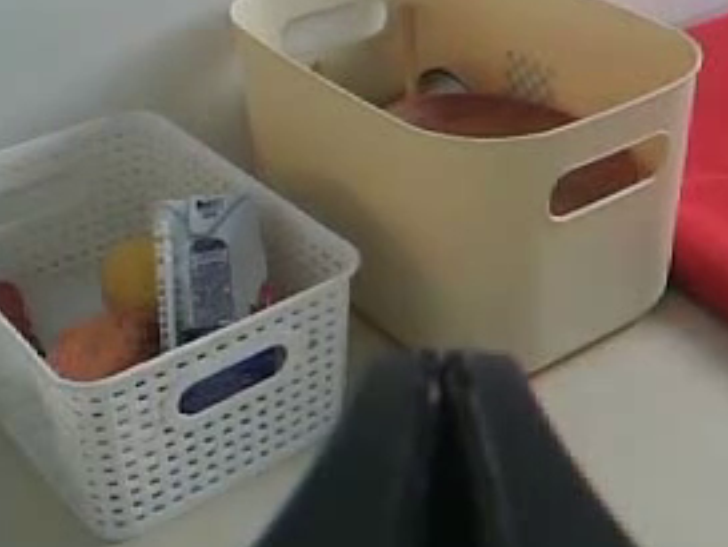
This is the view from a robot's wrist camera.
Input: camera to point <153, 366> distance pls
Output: 53.8 centimeters
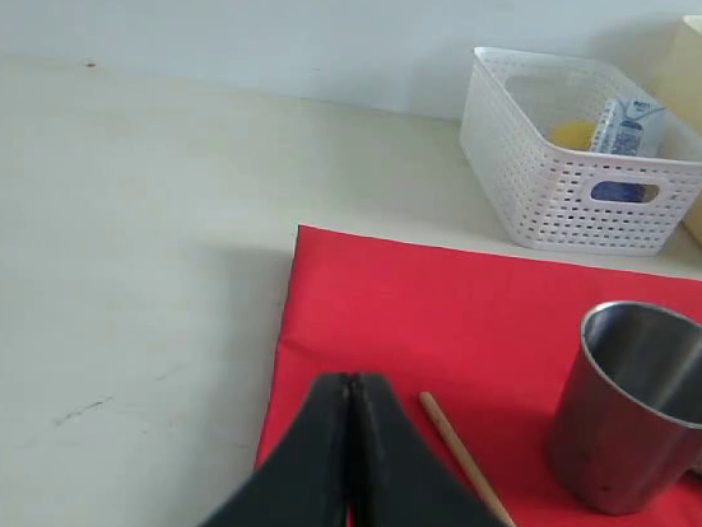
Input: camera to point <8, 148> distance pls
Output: 49.7 centimeters
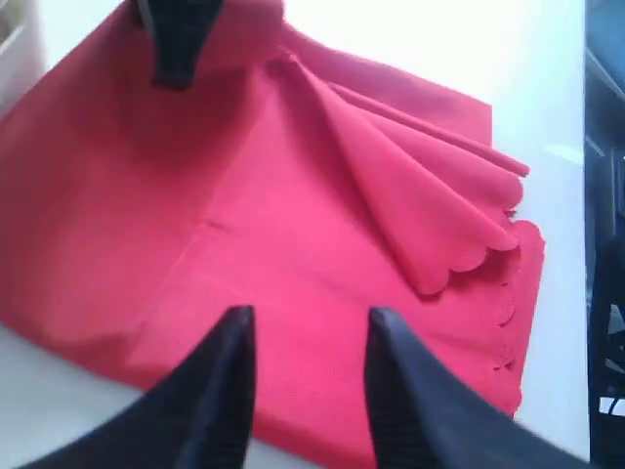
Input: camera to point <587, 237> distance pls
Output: 45.0 centimeters
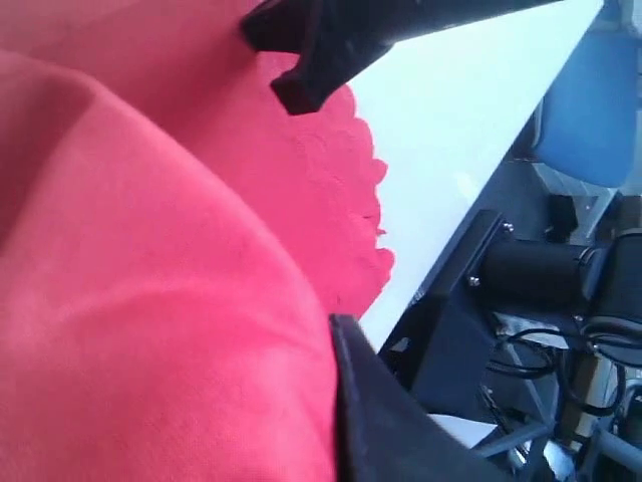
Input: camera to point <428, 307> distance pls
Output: 45.4 centimeters
